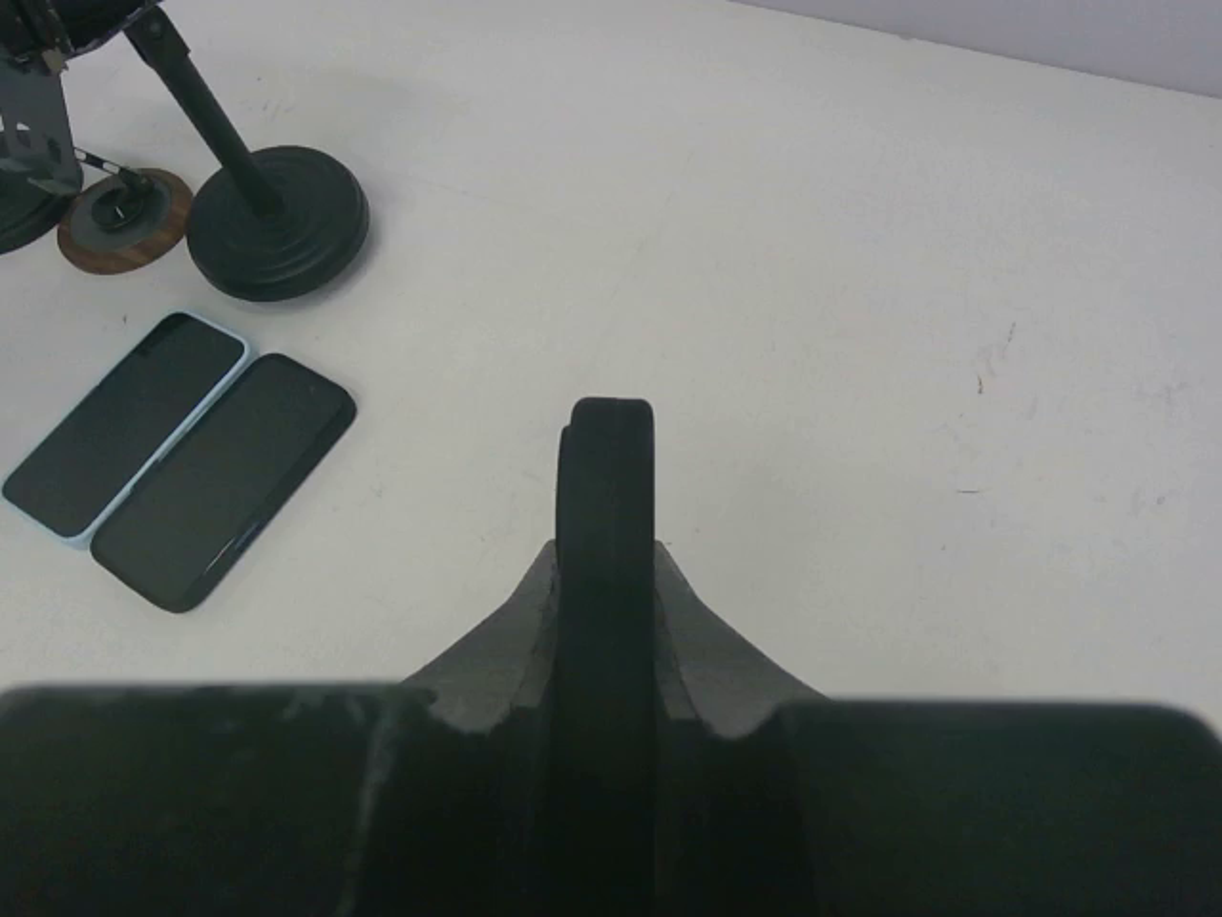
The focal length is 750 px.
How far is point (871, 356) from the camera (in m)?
0.428
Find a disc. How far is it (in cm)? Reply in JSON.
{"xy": [281, 256], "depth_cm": 45.9}
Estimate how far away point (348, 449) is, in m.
0.423
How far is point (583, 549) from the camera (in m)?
0.112
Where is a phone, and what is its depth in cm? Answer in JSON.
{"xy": [201, 505], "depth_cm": 40.3}
